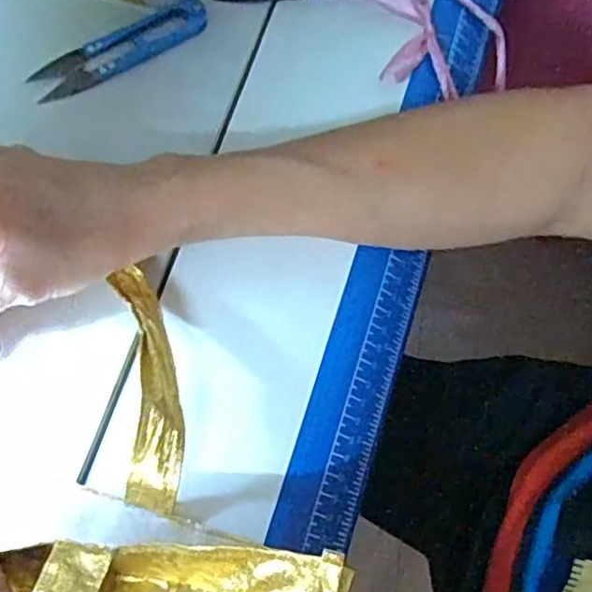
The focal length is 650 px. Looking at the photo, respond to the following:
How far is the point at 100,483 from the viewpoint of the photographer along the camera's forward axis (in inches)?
11.75

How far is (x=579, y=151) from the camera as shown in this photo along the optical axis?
0.30 metres

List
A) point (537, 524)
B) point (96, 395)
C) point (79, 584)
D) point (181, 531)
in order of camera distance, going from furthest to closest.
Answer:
point (537, 524) > point (96, 395) > point (181, 531) > point (79, 584)

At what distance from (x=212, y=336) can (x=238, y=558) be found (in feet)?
0.36

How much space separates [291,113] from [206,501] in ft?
0.70

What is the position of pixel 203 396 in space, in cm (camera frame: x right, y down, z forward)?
(-4.5, 5.0, 31.8)

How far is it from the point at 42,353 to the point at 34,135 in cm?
12.0

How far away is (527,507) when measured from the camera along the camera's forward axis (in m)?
0.39

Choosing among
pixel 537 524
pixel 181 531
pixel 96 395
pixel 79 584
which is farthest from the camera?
pixel 537 524

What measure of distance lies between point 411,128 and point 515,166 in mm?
52

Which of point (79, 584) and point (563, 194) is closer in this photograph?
point (79, 584)

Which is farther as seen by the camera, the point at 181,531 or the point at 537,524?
the point at 537,524

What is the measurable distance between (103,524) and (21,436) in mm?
60

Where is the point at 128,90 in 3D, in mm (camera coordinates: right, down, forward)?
(-90, -109, 371)

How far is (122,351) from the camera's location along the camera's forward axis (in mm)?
323

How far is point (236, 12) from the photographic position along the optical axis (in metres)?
0.39

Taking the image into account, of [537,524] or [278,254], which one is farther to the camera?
[537,524]

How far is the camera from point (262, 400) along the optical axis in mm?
316

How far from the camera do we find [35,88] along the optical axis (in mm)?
370

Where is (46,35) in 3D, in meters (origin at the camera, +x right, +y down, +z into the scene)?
(-0.136, -0.141, 0.382)

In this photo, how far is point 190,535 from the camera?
286 mm

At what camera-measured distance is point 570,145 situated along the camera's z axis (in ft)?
1.00

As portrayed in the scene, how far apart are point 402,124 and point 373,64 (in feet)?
0.28
